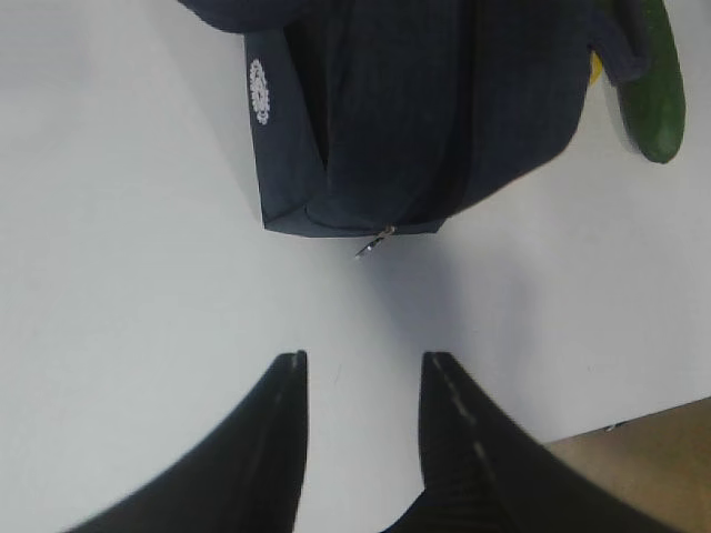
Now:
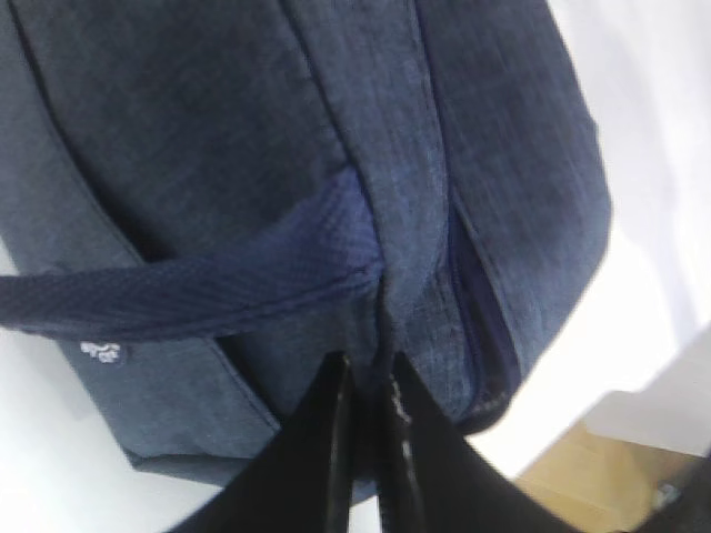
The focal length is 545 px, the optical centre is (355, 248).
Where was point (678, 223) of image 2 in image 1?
out of view
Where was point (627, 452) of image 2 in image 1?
out of view
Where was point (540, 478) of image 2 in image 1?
out of view
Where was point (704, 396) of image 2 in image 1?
out of view
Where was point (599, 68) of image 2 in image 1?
out of view
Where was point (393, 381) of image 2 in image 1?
on the gripper
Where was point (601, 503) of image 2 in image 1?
out of view
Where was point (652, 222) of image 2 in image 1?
out of view
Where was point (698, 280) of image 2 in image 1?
out of view
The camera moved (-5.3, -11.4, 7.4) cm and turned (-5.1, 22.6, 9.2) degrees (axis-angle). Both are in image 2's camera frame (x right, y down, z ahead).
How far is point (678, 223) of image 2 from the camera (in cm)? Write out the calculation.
Match in image 1: out of view, so can't triangulate
Depth ≈ 52.3 cm
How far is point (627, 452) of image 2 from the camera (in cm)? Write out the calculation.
Match in image 1: out of view, so can't triangulate
Depth ≈ 172.9 cm
